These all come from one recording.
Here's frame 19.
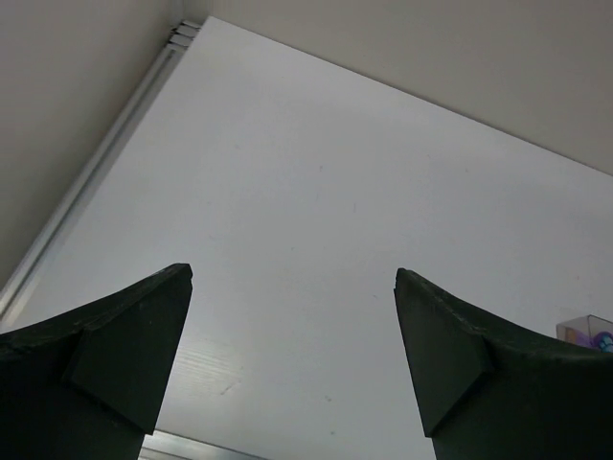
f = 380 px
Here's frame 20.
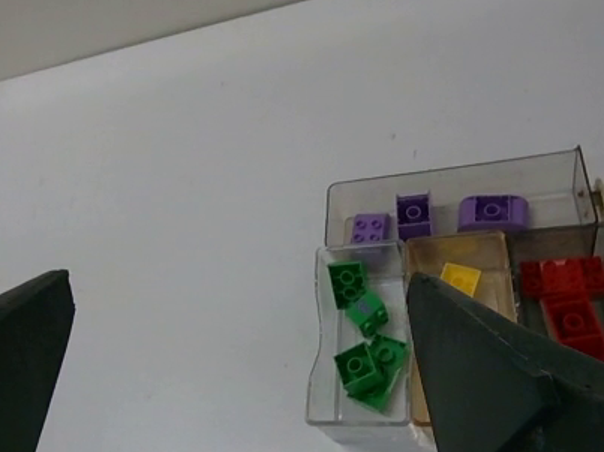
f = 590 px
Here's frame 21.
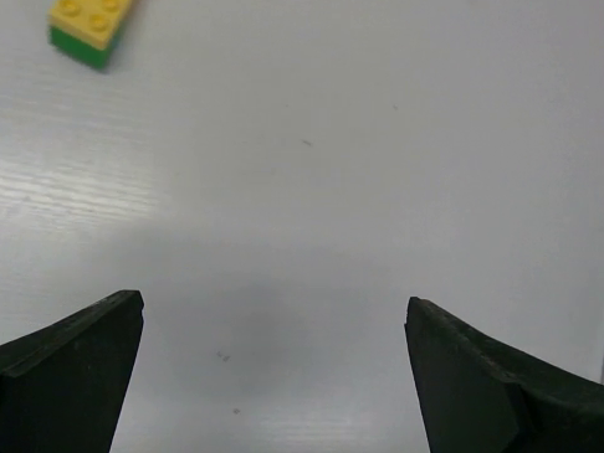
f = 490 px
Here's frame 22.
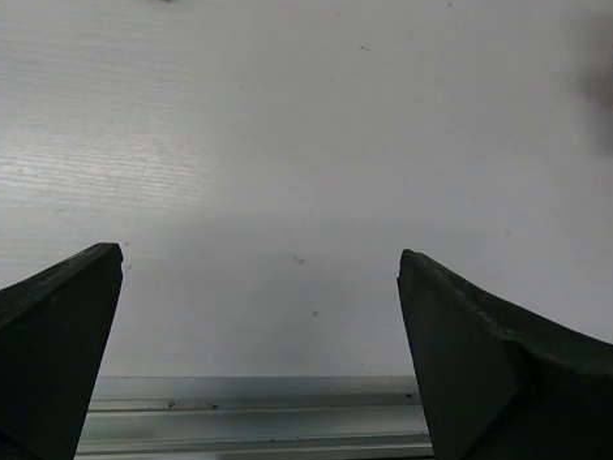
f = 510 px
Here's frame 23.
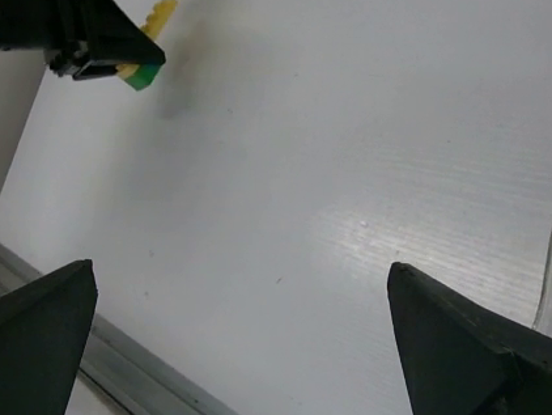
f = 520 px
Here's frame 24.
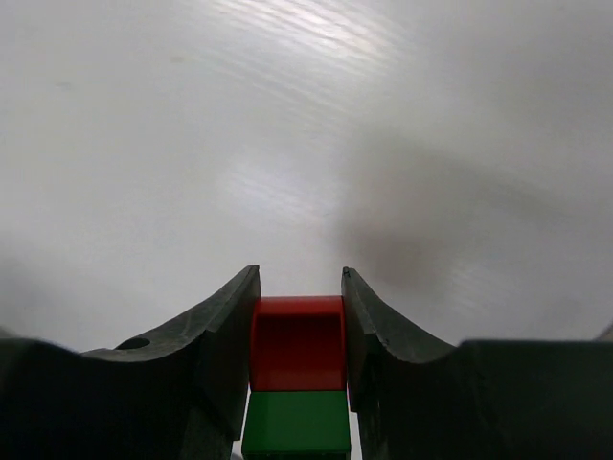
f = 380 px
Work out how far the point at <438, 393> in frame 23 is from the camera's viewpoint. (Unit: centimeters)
around 10.8 centimeters
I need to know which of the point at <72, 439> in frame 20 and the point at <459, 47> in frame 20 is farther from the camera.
the point at <459, 47> in frame 20
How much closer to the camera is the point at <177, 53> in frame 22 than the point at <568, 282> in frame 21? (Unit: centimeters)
9.5 centimeters
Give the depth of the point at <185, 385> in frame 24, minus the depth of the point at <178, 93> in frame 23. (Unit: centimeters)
-48.4 centimeters
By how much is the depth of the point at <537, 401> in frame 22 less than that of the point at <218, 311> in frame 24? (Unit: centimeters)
2.2 centimeters
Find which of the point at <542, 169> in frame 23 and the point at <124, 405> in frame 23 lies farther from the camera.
the point at <124, 405> in frame 23
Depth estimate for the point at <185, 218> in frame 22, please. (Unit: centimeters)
around 34.6 centimeters
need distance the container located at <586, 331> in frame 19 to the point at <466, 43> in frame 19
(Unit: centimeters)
around 53.6 centimeters
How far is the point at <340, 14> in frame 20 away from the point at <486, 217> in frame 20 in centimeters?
around 41.0 centimeters
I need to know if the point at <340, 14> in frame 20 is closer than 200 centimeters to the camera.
yes
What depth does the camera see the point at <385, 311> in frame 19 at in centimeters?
around 55.6 centimeters
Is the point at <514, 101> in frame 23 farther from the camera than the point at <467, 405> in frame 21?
yes
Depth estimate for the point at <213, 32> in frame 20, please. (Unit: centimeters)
around 89.7 centimeters
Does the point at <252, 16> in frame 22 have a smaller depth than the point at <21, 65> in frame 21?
no
